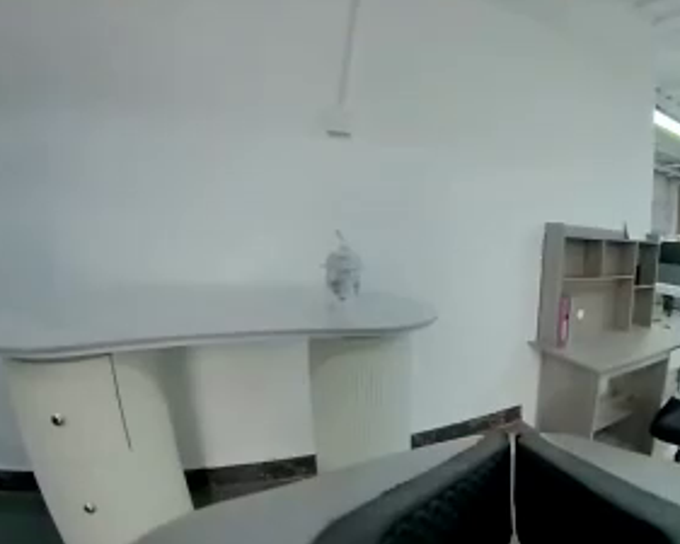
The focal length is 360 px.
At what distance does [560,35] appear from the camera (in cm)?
140.0

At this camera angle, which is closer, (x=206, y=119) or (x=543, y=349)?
(x=206, y=119)

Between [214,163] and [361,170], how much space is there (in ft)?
1.627

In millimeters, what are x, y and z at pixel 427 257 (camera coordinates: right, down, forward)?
(335, -57, 1431)

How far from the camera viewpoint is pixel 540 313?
5.208 feet

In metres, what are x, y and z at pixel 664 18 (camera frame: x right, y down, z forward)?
(1.930, -1.750, 1.422)

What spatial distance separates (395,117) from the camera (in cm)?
132.8

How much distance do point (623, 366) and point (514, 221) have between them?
2.740 ft

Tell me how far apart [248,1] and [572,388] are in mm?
2031

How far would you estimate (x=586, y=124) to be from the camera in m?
1.511

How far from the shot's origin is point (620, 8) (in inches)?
56.85

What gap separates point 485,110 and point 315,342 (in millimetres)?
1163

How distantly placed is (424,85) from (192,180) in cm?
89.9

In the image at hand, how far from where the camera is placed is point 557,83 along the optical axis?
4.724 ft

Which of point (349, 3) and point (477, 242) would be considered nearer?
point (349, 3)

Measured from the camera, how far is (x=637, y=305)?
166.6 centimetres

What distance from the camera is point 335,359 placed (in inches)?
36.90

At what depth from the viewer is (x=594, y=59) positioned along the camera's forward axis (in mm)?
1464

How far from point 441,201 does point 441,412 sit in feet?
3.031

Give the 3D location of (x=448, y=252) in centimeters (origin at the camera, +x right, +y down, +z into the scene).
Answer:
(43.2, -7.9, 145.0)
